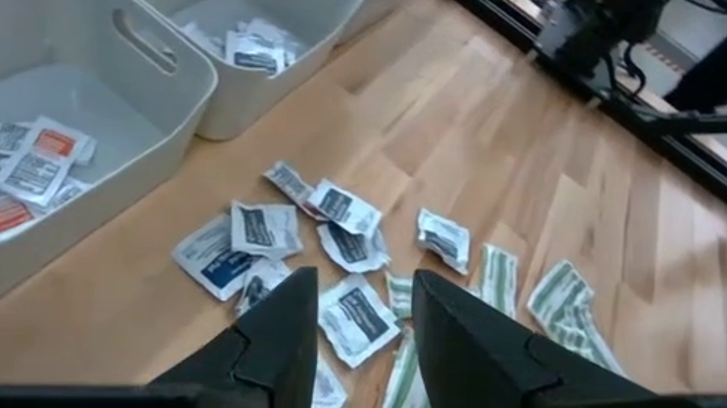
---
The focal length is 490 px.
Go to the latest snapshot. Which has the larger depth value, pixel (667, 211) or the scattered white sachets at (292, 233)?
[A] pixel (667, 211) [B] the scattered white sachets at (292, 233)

A

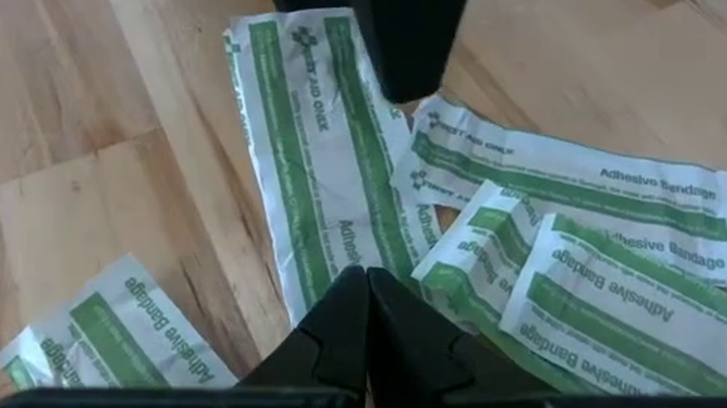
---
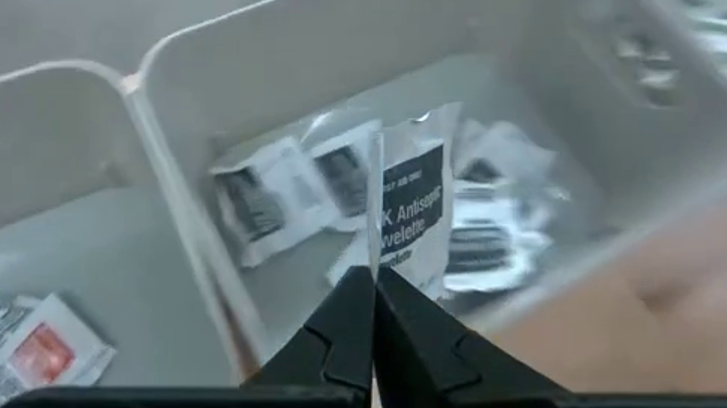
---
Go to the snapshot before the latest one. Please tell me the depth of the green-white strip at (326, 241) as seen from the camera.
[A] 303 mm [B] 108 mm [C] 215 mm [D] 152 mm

B

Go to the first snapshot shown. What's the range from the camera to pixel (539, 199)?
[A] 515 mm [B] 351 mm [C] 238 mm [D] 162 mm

A

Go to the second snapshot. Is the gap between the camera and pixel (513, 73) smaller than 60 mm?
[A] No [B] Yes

A

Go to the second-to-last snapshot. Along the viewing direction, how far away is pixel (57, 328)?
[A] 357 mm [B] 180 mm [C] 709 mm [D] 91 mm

D

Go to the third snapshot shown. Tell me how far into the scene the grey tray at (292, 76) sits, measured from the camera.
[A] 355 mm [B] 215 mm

B

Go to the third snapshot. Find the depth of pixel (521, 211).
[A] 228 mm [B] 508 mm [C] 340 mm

A

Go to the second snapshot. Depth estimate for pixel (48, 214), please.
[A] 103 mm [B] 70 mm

A

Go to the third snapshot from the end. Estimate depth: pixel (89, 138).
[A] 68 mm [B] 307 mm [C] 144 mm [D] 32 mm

B

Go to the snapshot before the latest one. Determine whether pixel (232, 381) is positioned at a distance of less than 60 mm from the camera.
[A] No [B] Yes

A

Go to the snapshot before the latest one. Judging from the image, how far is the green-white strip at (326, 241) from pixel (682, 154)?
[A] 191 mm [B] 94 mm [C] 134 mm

B

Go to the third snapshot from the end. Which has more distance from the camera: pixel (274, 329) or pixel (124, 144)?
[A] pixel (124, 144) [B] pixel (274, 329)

A

